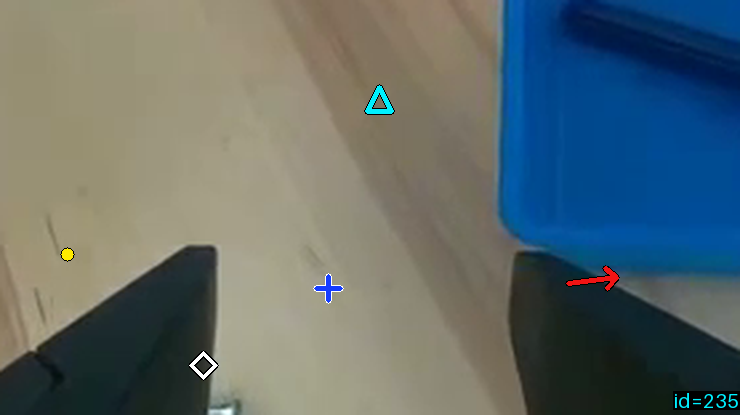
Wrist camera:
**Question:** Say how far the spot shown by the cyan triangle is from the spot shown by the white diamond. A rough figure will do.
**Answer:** 17 cm

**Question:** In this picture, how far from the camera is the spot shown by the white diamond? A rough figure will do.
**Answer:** 10 cm

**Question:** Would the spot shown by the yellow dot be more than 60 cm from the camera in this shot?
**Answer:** no

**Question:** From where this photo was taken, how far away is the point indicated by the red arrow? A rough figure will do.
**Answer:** 23 cm

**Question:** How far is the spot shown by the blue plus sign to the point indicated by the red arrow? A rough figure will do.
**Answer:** 8 cm

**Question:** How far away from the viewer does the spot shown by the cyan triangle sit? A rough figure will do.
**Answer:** 26 cm

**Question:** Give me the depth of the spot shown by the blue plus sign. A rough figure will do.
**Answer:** 24 cm

